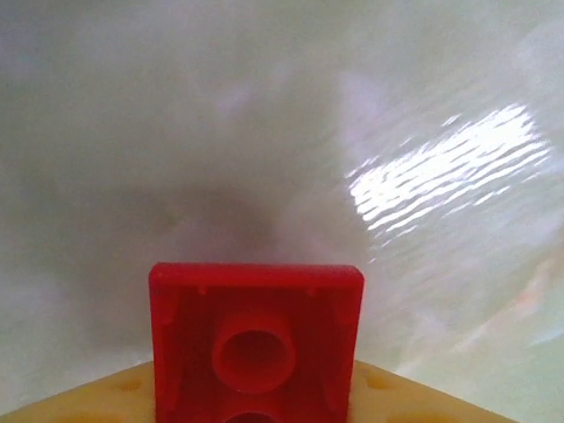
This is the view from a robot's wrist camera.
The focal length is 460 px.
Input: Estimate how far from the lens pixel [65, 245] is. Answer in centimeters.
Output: ~9.4 centimeters
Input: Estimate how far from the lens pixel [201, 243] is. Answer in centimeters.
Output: ~9.7 centimeters
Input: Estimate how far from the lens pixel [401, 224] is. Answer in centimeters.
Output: ~10.1 centimeters
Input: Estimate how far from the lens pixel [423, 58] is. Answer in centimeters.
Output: ~9.0 centimeters
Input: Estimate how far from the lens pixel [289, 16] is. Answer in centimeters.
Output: ~8.5 centimeters
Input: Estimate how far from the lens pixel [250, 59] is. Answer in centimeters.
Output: ~8.7 centimeters
